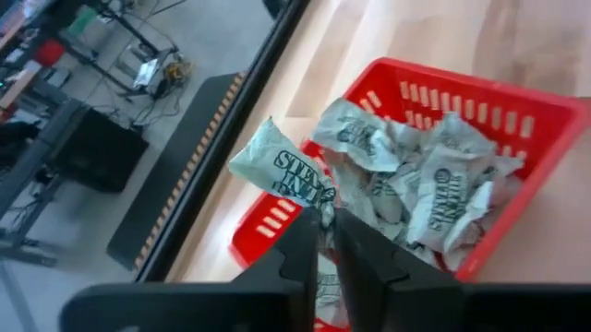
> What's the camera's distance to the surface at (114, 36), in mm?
3529 mm
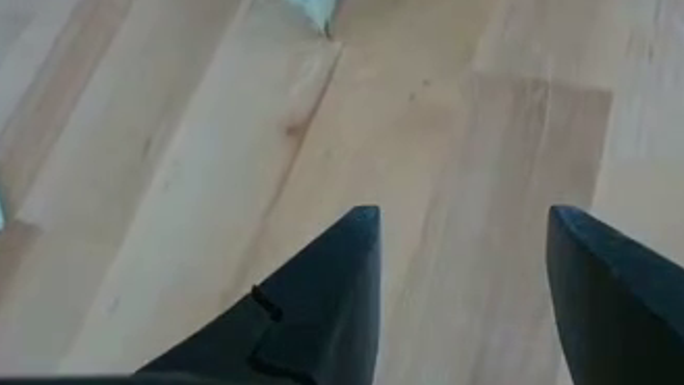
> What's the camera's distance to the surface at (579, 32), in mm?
197 mm
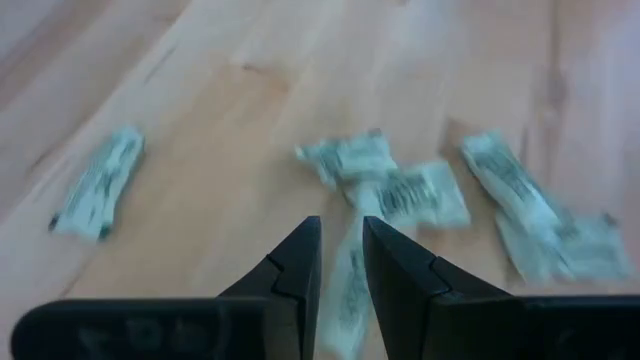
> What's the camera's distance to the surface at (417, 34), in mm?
210 mm
